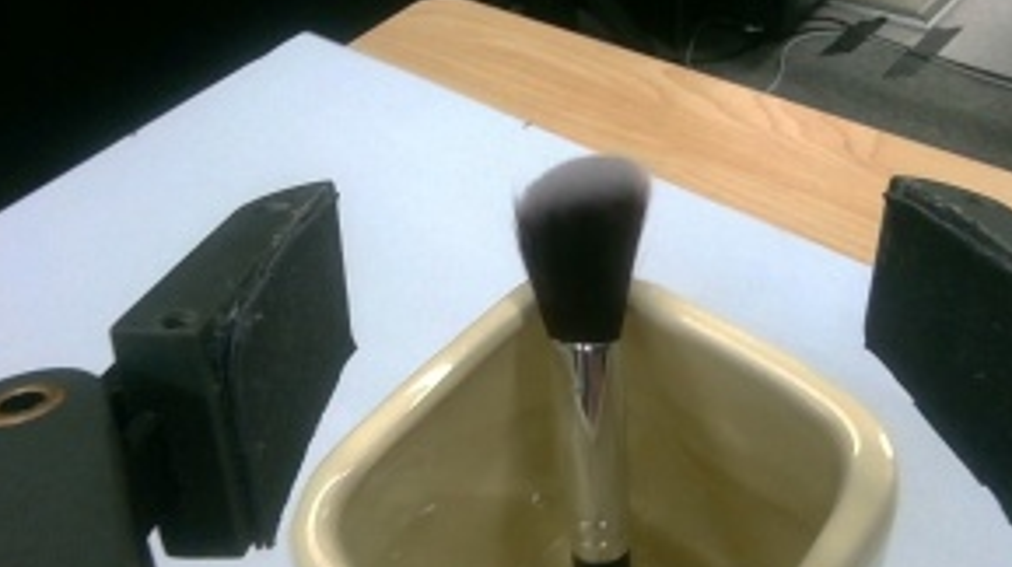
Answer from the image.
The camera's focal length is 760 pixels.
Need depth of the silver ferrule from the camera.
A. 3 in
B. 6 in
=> B
